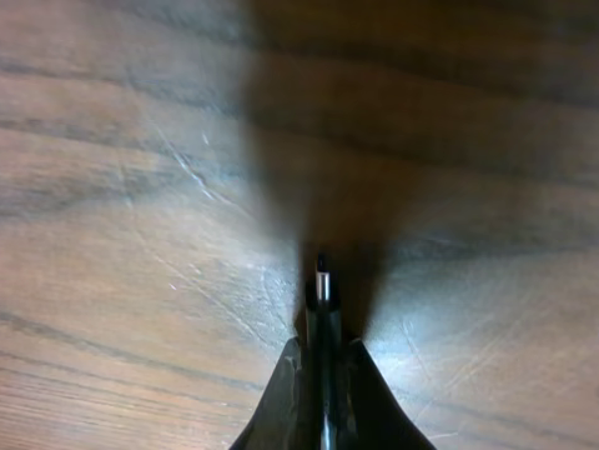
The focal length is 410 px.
**Question:** Check the photo: how much farther is pixel x=19, y=334 than pixel x=478, y=210, in inches? Answer in a sentence.
**Answer:** Relative to the camera, pixel x=19, y=334 is deeper than pixel x=478, y=210 by 2.1 inches.

**Question:** Check the photo: how much farther is pixel x=268, y=259 than pixel x=587, y=188, in inches? Answer in a sentence.
**Answer:** Relative to the camera, pixel x=268, y=259 is deeper than pixel x=587, y=188 by 0.9 inches.

**Question:** What's the as-the-crow-flies distance from pixel x=268, y=259 to pixel x=587, y=188, in inches? Answer in a sentence.
**Answer:** The distance from pixel x=268, y=259 to pixel x=587, y=188 is 2.2 inches.

**Question:** is the camera less than 1.7 inches away from pixel x=248, y=158
**Answer:** No

**Question:** Depth to pixel x=224, y=144, please. Report lengths in inches. Answer in a sentence.
**Answer:** Pixel x=224, y=144 sits 2.6 inches from the camera.

**Question:** distance camera pixel x=459, y=30
Report lengths in inches. Answer in a sentence.
**Answer:** Along the camera's viewing axis, pixel x=459, y=30 is 1.9 inches out.

